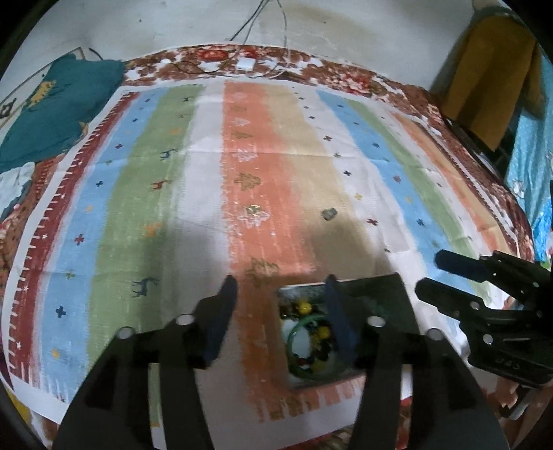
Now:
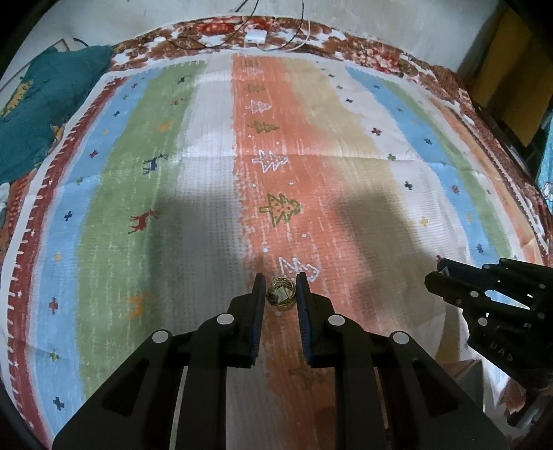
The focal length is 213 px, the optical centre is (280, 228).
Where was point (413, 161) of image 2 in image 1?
[356, 157]
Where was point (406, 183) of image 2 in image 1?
[345, 172]
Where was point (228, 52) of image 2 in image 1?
[221, 78]
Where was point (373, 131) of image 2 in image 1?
[325, 138]
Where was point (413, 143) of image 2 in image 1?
[360, 146]
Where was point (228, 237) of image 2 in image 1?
[214, 194]
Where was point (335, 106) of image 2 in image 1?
[298, 121]
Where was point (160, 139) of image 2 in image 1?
[171, 140]
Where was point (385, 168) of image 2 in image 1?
[329, 162]
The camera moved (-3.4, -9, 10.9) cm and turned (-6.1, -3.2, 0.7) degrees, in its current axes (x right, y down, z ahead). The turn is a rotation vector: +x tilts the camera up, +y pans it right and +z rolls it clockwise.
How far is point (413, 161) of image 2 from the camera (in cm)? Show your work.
Match in image 1: (356, 157)
Lens distortion: too large to triangulate
Depth by eye ≈ 29.5 cm
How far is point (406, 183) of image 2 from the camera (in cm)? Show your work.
Match in image 1: (345, 172)
Lens distortion: too large to triangulate
Depth by eye ≈ 26.5 cm
